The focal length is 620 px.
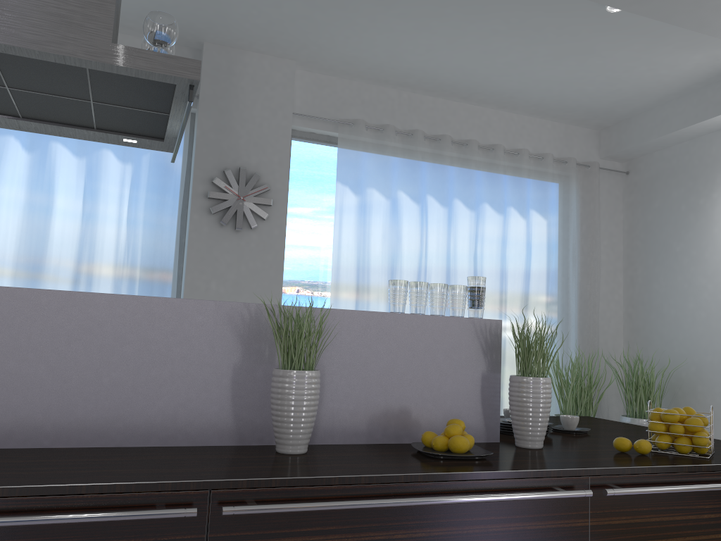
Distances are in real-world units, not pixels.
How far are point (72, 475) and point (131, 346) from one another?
0.49 m

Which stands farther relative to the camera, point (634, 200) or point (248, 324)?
point (634, 200)

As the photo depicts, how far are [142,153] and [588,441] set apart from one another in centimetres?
382

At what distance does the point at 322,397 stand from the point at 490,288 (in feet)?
12.9

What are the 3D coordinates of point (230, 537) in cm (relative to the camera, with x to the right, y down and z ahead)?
(-30, 63, 146)

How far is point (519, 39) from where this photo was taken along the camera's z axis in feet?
15.3

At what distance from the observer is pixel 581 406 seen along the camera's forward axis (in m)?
5.39

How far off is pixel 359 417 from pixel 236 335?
50 cm

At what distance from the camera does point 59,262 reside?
450 cm

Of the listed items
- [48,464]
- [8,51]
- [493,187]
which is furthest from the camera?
[493,187]

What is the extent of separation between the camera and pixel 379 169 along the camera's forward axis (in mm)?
5477

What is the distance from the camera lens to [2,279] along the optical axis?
4.36m

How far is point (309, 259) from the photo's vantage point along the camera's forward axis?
5.38 metres

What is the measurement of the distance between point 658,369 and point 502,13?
3.63 meters

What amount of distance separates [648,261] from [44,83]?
559cm

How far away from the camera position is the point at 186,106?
2.15m

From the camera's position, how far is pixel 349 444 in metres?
2.08

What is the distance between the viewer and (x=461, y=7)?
14.0 feet

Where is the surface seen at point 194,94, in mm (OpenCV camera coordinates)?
(-584, -619, 2200)

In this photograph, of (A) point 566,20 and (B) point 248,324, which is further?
(A) point 566,20

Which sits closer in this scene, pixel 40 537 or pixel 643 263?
pixel 40 537

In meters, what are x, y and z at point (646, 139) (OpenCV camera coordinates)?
(2.70, -1.24, 5.88)

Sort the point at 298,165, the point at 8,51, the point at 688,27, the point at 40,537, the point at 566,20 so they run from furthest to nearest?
1. the point at 298,165
2. the point at 566,20
3. the point at 688,27
4. the point at 8,51
5. the point at 40,537
